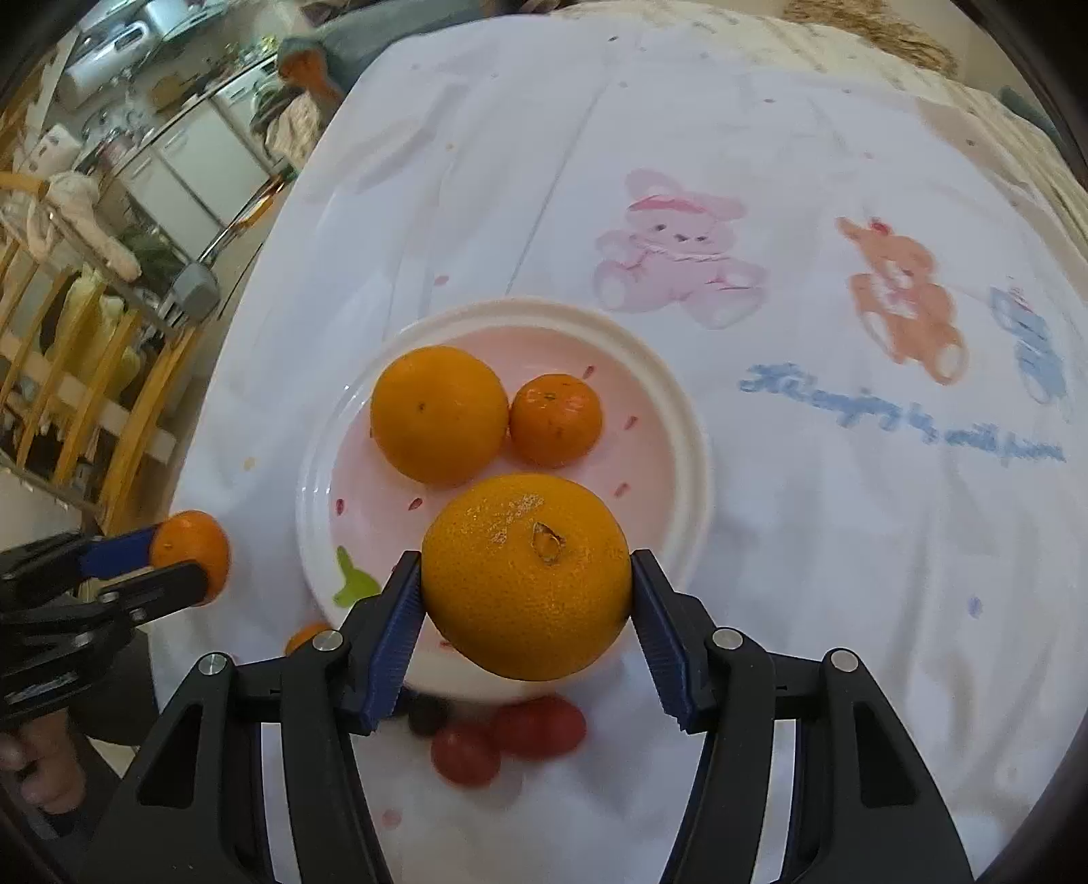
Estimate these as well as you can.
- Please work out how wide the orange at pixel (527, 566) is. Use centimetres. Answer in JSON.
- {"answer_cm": 5.5}
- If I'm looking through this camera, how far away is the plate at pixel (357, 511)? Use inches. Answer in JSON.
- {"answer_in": 8.0}
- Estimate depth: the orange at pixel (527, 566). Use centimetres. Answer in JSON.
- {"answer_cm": 9.8}
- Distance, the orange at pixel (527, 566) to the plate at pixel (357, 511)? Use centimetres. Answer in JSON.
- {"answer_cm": 13.8}
